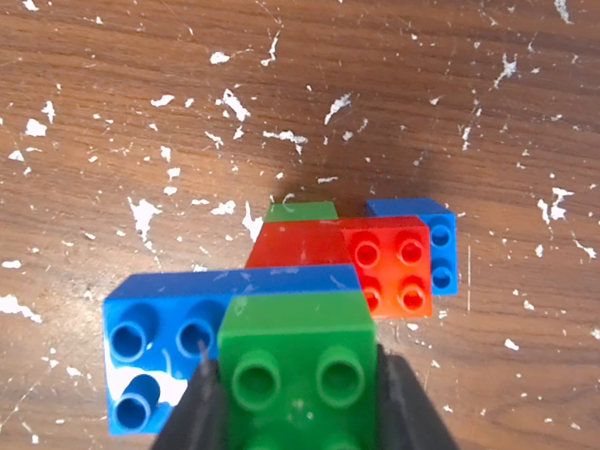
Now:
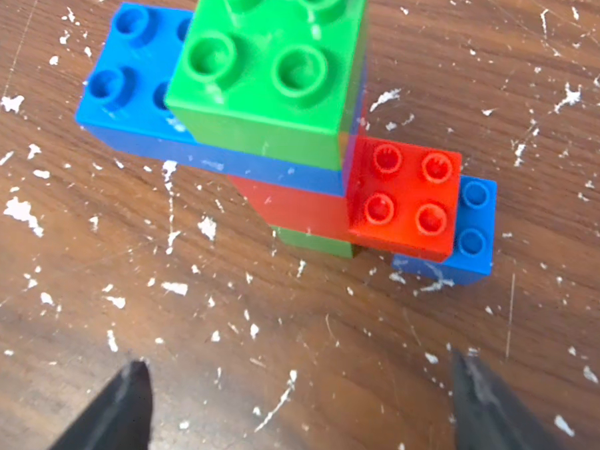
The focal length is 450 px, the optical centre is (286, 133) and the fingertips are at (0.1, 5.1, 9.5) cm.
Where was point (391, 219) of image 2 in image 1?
[381, 303]
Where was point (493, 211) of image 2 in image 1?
[455, 238]
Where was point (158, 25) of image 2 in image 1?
[159, 336]
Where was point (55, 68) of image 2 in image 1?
out of view
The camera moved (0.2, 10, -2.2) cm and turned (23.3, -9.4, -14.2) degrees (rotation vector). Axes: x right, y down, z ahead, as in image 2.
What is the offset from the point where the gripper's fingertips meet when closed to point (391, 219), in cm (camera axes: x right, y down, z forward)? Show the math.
Same point in image 1: (381, 303)
Lens distortion: small
Corrected for the turn = (381, 303) rotated by (-23.3, 9.4, 14.2) degrees = (415, 624)
Shift in y = 624 − 219 = 405 px
Pixels from centre = 624 − 133 = 491 px
Depth = (focal length × move down − pixels from centre × move ahead) / shift = (450 × 10 − 491 × (-2.2)) / 405 = (4500 − (-1080.2)) / 405 = 5580.2 / 405 = 13.8 cm
Right of the camera = (x − centre x) × depth / focal length = (391 − 286) × 13.8 / 450 = 3.2 cm
Down from the camera = (y − centre y) × depth / focal length = (219 − 133) × 13.8 / 450 = 2.6 cm
From the fingertips = (right, down, depth) − fingertips = (3.2, 2.6, 13.8) − (0.1, 5.1, 9.5) = (3.1, -2.5, 4.3) cm
Would closing now pinch that exact spot? no
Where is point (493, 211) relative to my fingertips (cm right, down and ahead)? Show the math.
Same point in image 1: (455, 238)
Lens distortion: small
Corrected for the turn = (455, 238) rotated by (-23.3, 9.4, 14.2) degrees = (531, 554)
Shift in y = 554 − 211 = 343 px
Pixels from centre = 554 − 133 = 421 px
Depth = (focal length × move down − pixels from centre × move ahead) / shift = (450 × 10 − 421 × (-2.2)) / 343 = (4500 − (-926.2)) / 343 = 5426.2 / 343 = 15.8 cm
Right of the camera ≈ 7.2 cm
Down from the camera ≈ 2.6 cm
From the fingertips = (right, down, depth) − fingertips = (7.2, 2.6, 15.8) − (0.1, 5.1, 9.5) = (7.1, -2.5, 6.3) cm
Would closing now pinch that exact spot? no
